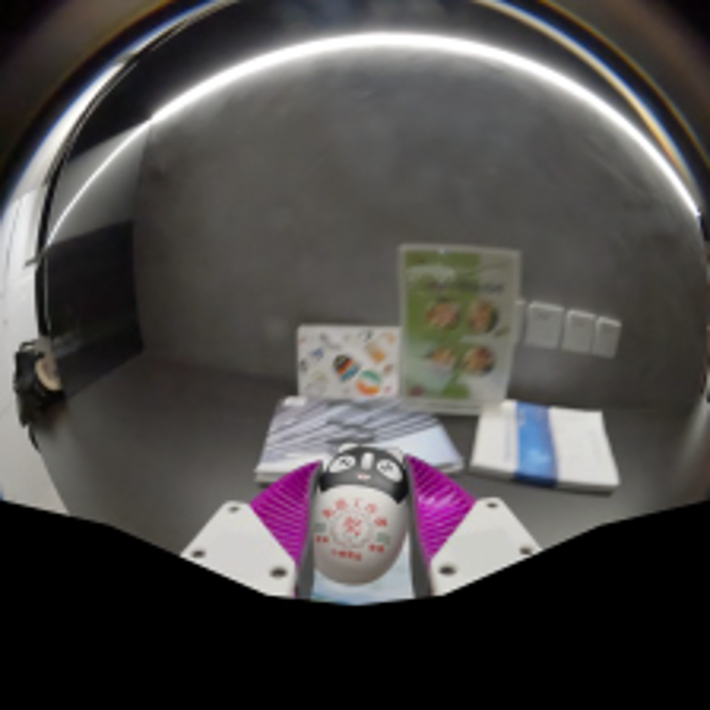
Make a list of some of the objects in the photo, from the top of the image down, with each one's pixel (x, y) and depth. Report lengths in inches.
1. white wall socket: [543, 321], 19.2 in
2. white wall socket: [578, 328], 18.3 in
3. white patterned card: [334, 362], 22.8 in
4. white and blue book: [521, 442], 15.7 in

